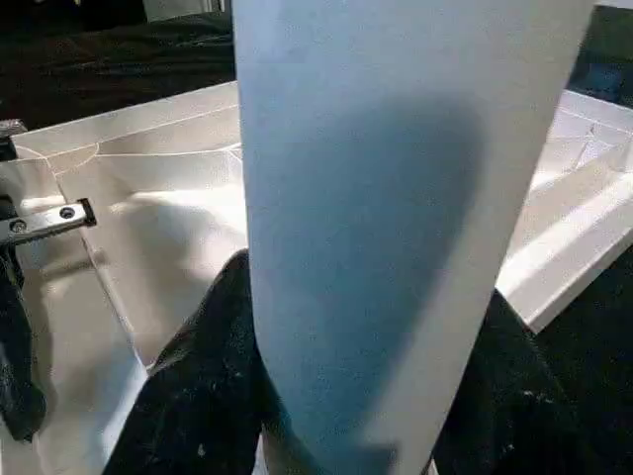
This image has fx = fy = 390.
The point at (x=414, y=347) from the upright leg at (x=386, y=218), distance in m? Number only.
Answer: 0.024
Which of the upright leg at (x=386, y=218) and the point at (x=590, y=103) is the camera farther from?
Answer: point at (x=590, y=103)
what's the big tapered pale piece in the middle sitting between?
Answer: two black gripper fingers
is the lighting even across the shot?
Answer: no, bright patches and strong shadows
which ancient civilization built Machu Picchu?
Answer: the Inca
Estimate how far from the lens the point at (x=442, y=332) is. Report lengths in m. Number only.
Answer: 0.063
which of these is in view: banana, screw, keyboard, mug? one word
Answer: screw
